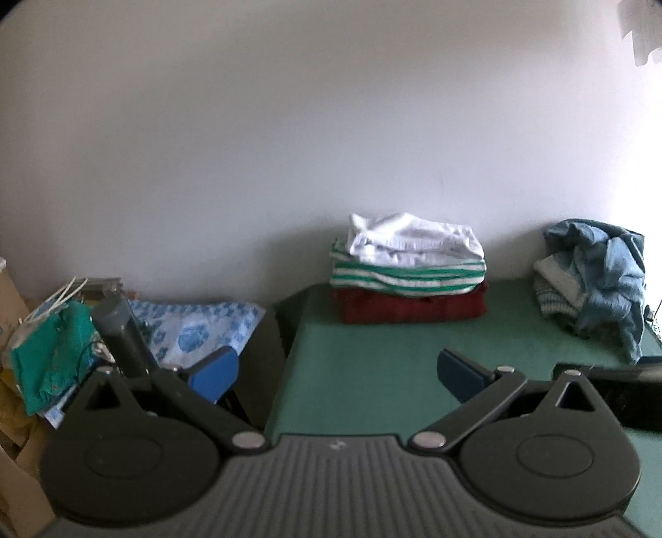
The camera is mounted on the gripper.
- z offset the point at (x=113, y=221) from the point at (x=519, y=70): 22 cm
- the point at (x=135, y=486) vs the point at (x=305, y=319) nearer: The point at (x=135, y=486)
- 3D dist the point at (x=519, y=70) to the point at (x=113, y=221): 98 cm
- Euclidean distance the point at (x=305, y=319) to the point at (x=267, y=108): 41 cm
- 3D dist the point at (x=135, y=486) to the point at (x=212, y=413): 3 cm
